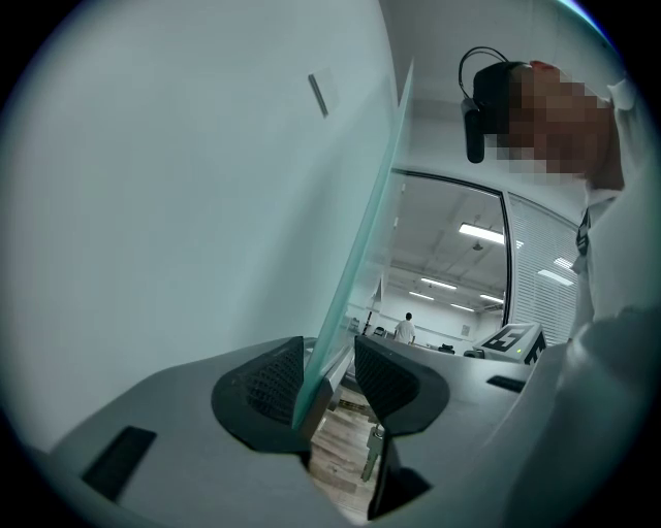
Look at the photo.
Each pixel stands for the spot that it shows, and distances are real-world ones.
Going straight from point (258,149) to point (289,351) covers 21 cm.
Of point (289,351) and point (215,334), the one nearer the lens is point (289,351).
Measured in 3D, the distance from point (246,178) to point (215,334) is 19 cm.
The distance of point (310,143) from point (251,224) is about 16 cm.
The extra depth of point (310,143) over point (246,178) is 6 cm.
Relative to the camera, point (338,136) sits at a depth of 27 cm.
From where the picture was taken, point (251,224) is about 18 cm away.
